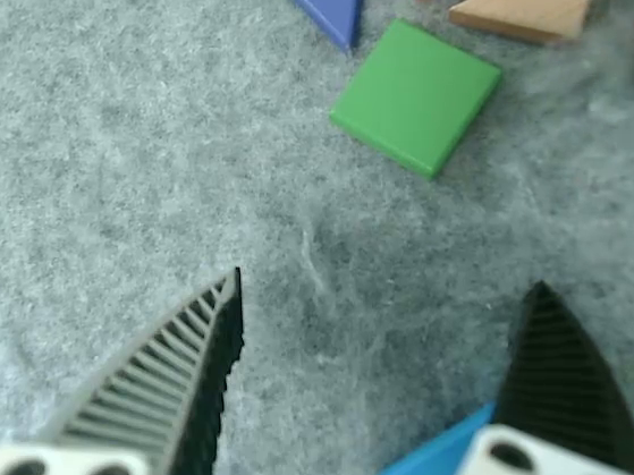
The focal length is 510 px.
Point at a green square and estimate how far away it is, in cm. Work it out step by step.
Location: (410, 103)
Edge pixels: (379, 149), (448, 45)
Size in the image = √((448 − 379)² + (149 − 45)²) = 125 px
True size ≈ 3.5 cm
Distance from the camera = focal length × true size ÷ size in the image = 510 × 3.5 ÷ 125 = 14.3 cm
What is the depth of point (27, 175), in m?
0.183
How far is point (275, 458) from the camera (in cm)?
14.4
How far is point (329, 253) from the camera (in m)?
0.151
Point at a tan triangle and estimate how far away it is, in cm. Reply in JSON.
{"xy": [538, 5], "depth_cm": 14.0}
